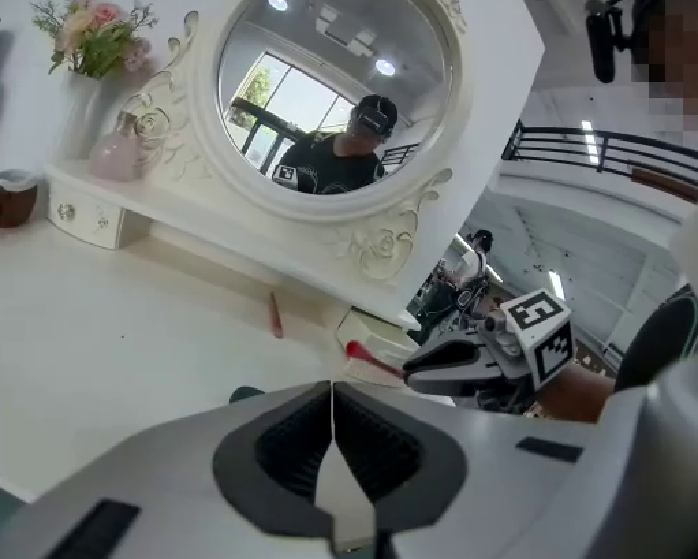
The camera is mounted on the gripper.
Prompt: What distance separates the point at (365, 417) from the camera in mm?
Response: Roughly 77 millimeters

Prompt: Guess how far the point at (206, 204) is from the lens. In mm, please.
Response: Roughly 308 millimeters

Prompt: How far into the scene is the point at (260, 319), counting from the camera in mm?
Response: Roughly 297 millimeters

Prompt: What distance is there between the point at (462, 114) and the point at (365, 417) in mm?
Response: Roughly 560 millimeters

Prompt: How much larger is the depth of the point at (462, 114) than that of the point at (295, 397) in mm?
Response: Roughly 270 millimeters

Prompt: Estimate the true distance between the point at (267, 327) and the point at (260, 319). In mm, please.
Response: Roughly 19 millimeters

